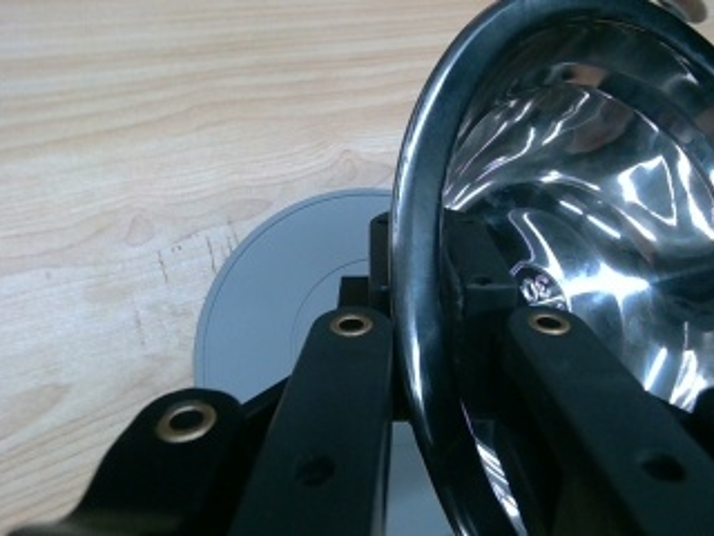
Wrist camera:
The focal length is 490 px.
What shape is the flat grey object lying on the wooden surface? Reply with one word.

Round

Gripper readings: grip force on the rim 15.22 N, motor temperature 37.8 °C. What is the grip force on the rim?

The grip force on the rim is 15.22 N.

With the spot at pixel (x=195, y=253) as zero, what's the depth of the spot at pixel (x=282, y=83) (m)? Format: JSON

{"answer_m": 0.047}

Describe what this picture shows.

A black gripper is holding the rim of a shiny metal bowl, which is tilted on its side. Beneath it is a flat grey disc on a light wood-grain surface.

Depth to the spot at pixel (x=27, y=70), please. [m] Format: JSON

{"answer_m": 0.247}

closer to camera: the spot at pixel (x=222, y=179) or the spot at pixel (x=94, y=329)? Format: JSON

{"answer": "spot at pixel (x=94, y=329)"}

What depth does the camera see the flat grey disc located at (x=277, y=302) at (m)? Format: JSON

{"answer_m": 0.215}

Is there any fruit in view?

No, there is no fruit in view.

